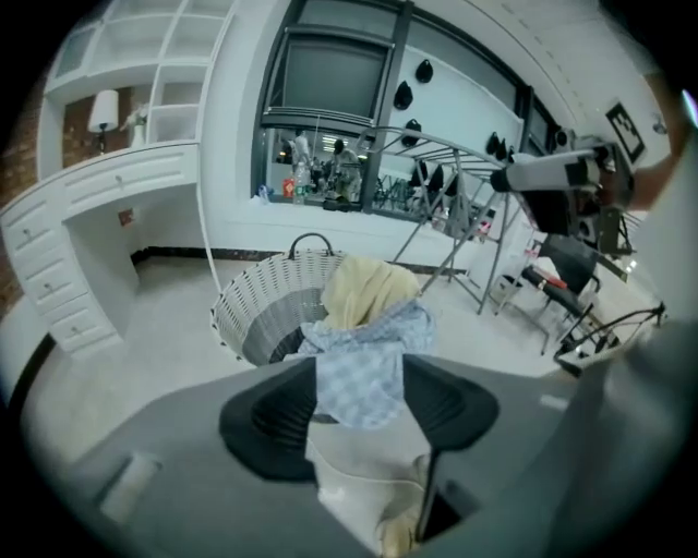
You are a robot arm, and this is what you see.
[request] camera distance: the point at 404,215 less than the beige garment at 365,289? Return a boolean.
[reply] false
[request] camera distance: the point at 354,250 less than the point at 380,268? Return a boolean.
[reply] false
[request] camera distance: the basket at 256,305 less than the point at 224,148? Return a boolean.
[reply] true
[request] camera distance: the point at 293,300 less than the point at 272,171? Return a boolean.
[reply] true
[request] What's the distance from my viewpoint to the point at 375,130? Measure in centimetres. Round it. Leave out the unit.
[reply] 45
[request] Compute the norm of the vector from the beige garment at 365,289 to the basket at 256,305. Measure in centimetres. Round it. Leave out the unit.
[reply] 30
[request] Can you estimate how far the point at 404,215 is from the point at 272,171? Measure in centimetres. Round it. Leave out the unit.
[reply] 124
